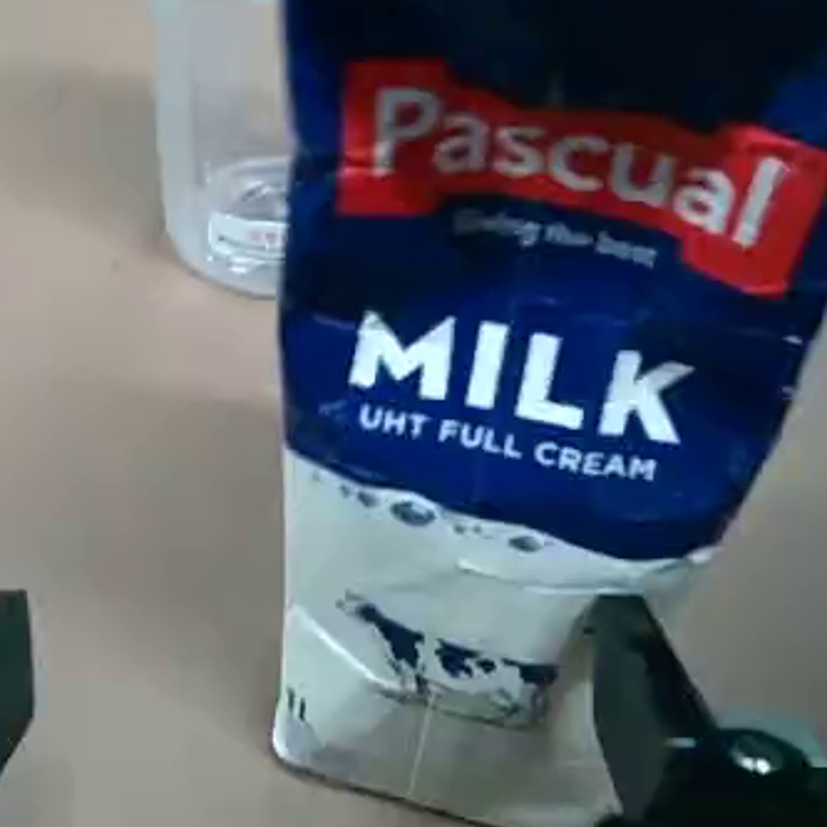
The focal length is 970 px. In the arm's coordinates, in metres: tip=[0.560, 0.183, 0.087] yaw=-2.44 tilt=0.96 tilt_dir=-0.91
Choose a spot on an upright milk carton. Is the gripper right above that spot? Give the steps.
Upright milk carton: pixel (540, 304)
Going straight down, the gripper lands at: (315, 742)
Gap right in the picture ≈ 0.027 m
Gap up in the picture ≈ 0.009 m
Picture right, in the arm's axes = (cos(yaw), sin(yaw)) = (cos(-2.44), sin(-2.44)) = (-0.764, -0.645)
Picture up, in the arm's axes = (-sin(yaw), cos(yaw)) = (0.645, -0.764)
Move = gap right × picture right + gap up × picture up = 0.027 × (-0.764, -0.645) + 0.009 × (0.645, -0.764) = (-0.015, -0.024) m
Target = tip + move = (0.560, 0.183) + (-0.015, -0.024) = (0.545, 0.159) m
Length of the move = √((-0.015)² + (-0.024)²) = 0.028 m
Lined up (within 0.02 m)? 0.028 ≥ 0.02, so no
